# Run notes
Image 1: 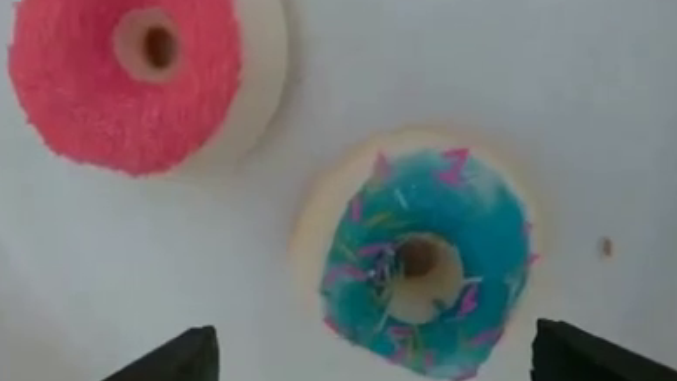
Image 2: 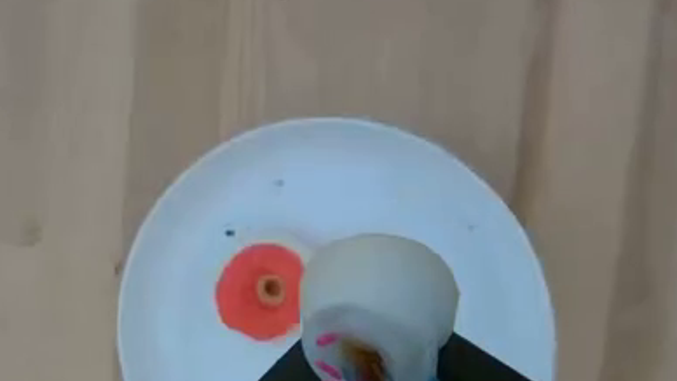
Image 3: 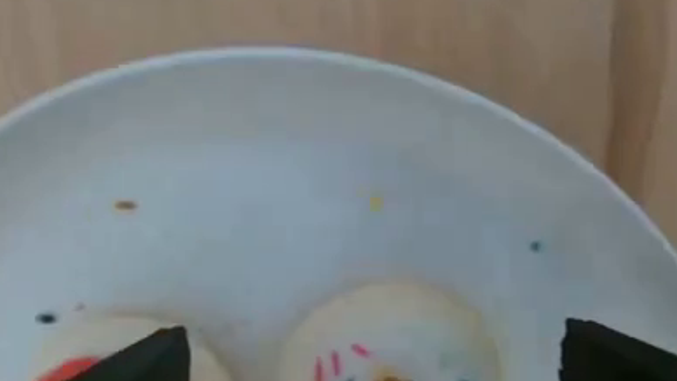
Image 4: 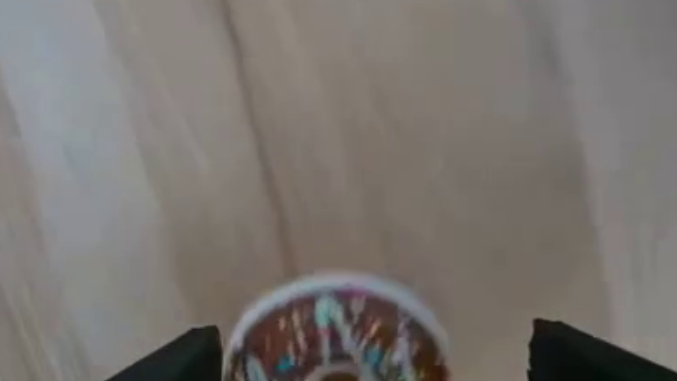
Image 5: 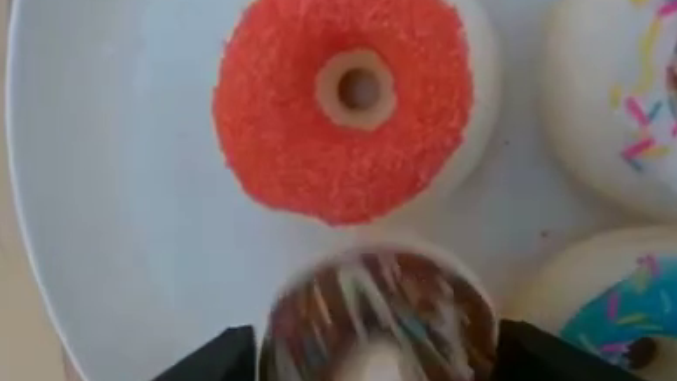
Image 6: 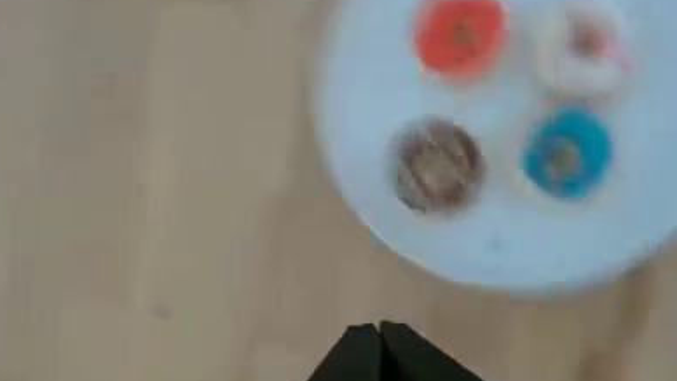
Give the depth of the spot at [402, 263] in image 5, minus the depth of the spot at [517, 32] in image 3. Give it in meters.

-0.027 meters

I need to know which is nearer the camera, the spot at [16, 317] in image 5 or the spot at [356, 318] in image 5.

the spot at [356, 318] in image 5

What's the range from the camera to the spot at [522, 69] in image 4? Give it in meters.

0.131 meters

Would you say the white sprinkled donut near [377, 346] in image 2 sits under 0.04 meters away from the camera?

no

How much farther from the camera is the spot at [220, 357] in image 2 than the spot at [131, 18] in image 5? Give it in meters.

0.149 meters

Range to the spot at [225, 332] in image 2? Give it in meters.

0.256 meters

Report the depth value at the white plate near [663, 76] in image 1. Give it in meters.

0.103 meters

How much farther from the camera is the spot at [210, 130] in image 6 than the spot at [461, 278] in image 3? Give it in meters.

0.215 meters

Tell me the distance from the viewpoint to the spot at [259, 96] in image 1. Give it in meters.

0.107 meters

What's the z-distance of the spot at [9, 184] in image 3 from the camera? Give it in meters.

0.114 meters

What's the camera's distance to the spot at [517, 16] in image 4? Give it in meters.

0.131 meters

